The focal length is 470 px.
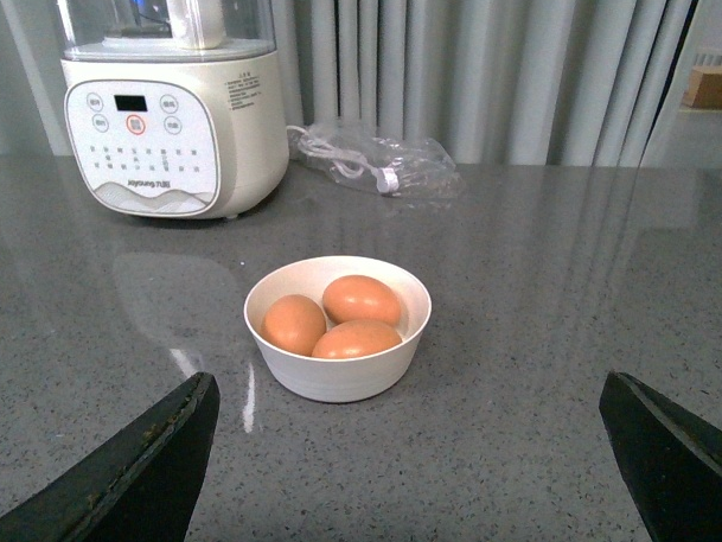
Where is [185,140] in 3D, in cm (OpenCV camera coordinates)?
(-16.5, -12.2, 44.4)

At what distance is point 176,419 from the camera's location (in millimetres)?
82

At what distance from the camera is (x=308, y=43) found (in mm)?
660

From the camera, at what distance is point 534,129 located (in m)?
0.689

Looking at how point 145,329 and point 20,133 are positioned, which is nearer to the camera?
point 145,329

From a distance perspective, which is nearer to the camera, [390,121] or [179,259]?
[179,259]

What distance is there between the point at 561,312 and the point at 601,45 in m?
0.450

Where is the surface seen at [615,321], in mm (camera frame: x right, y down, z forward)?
(197, 39, 361)

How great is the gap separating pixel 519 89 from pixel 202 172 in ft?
1.529

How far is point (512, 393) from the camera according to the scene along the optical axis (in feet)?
0.966

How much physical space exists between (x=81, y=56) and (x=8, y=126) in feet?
1.484

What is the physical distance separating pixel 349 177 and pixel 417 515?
466 millimetres

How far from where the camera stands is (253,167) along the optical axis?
0.497 m

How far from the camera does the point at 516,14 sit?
0.623m

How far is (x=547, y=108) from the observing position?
0.667 metres

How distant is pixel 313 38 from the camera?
0.633m

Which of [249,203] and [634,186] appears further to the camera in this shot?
[634,186]

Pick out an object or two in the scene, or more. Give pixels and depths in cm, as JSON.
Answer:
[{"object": "bowl", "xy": [339, 374], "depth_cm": 26.0}]
